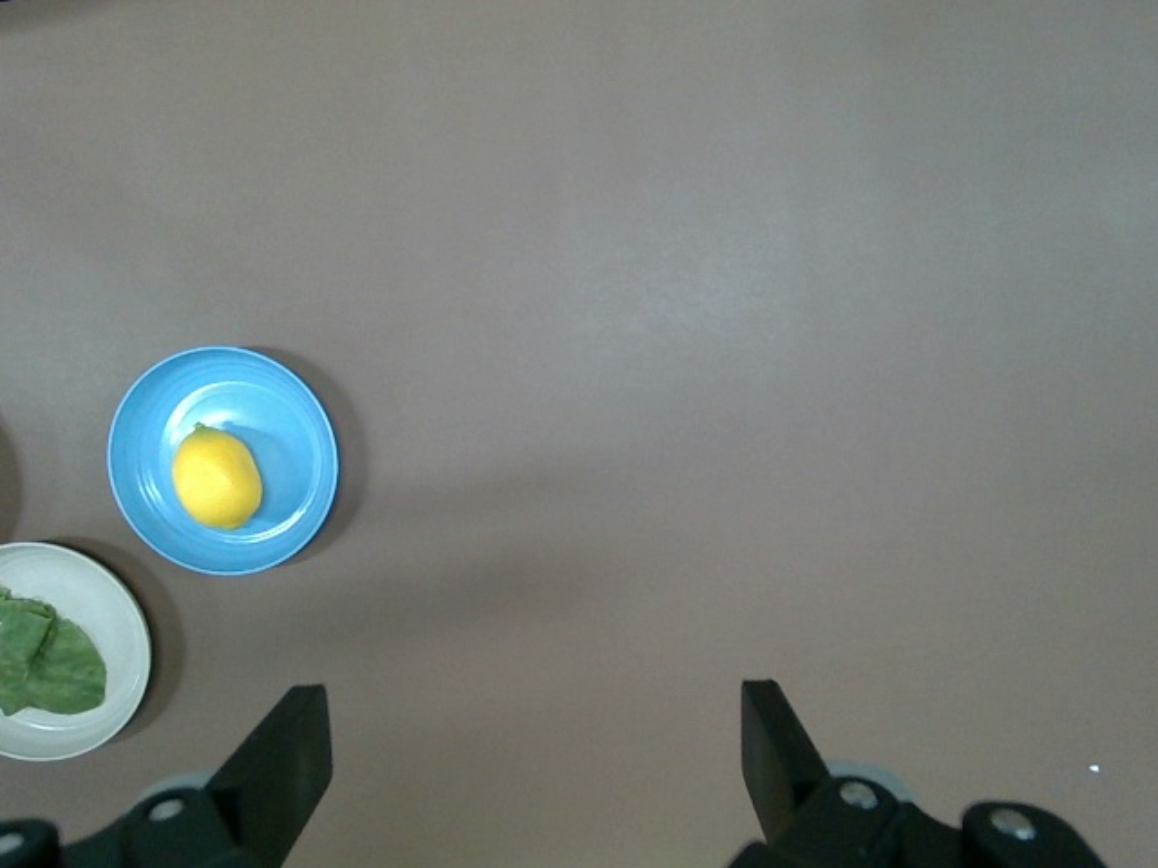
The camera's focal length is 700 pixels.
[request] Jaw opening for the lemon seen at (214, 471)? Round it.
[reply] 8 centimeters.
